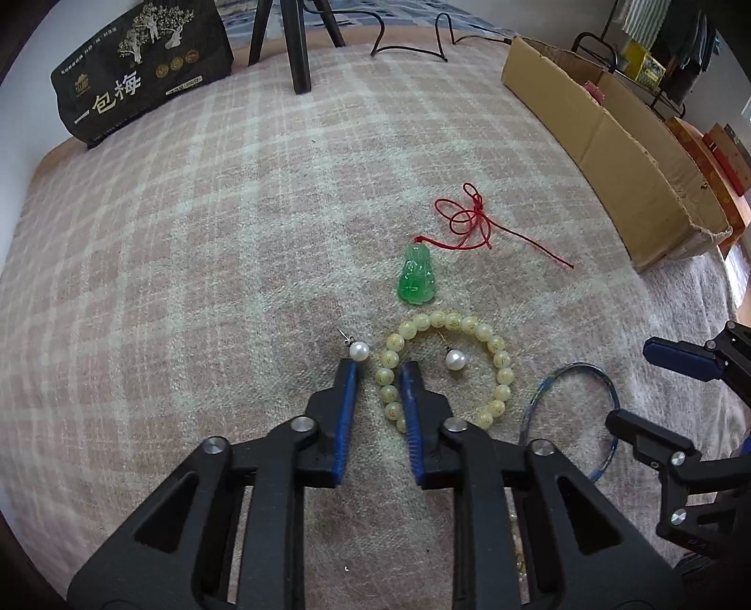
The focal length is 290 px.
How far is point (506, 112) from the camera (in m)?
0.205
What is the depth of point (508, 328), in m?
0.127
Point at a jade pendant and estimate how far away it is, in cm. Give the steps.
Location: (417, 277)
Edges: (400, 274), (434, 274)
Apparent span = 434 - 400 = 34 px
Actual span ≈ 1.7 cm
Distance from the camera = focal length * actual span / apparent span = 290 * 1.7 / 34 = 14.5 cm
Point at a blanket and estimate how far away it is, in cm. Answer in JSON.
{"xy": [187, 281], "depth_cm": 13.0}
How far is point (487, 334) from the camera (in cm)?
12.2
